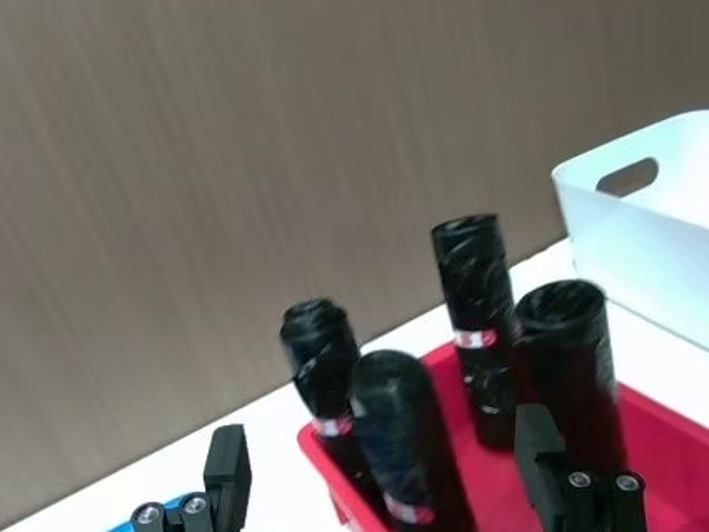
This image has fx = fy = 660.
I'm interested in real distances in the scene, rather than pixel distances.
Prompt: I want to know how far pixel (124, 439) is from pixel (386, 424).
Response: 348 mm

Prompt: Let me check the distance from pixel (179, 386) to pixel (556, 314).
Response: 368 mm

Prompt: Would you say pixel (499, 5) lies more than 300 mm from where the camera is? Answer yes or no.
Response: Yes

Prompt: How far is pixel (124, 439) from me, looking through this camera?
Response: 568 mm

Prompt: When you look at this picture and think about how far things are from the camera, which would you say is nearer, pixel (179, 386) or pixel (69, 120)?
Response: Pixel (69, 120)

